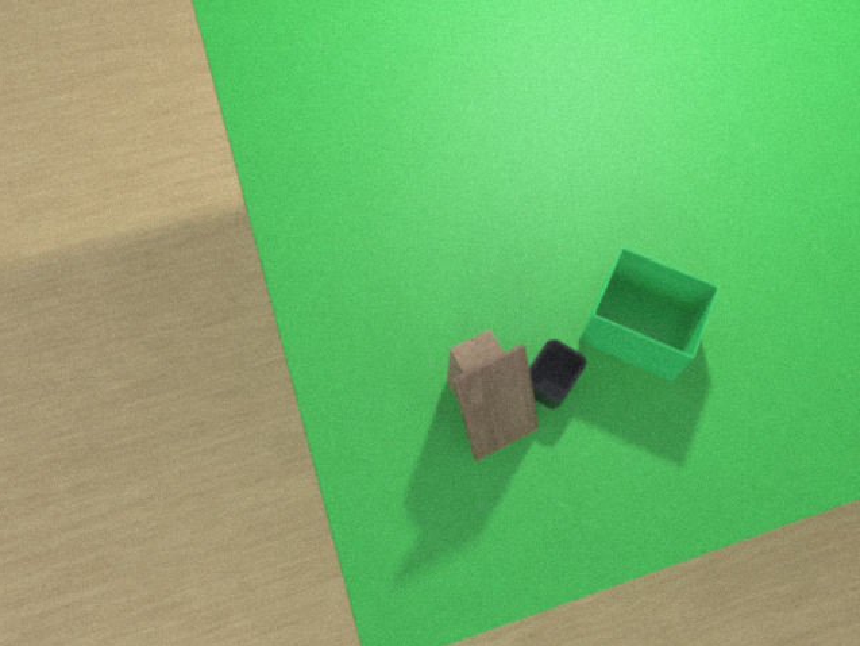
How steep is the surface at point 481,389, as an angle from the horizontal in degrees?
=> 62
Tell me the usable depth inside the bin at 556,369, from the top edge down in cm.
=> 3.2
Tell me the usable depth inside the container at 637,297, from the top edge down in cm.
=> 8.2
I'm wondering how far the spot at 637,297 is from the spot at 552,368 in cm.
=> 16.4
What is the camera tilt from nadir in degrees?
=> 24
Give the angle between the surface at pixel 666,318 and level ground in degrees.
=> 0
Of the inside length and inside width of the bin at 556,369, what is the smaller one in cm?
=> 4.8
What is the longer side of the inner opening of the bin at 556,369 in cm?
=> 6.3
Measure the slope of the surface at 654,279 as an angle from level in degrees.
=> 90
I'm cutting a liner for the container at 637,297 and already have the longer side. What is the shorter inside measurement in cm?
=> 10.5
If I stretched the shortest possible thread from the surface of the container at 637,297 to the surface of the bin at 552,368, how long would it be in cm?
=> 3.2
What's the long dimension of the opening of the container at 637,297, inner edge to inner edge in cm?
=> 12.8
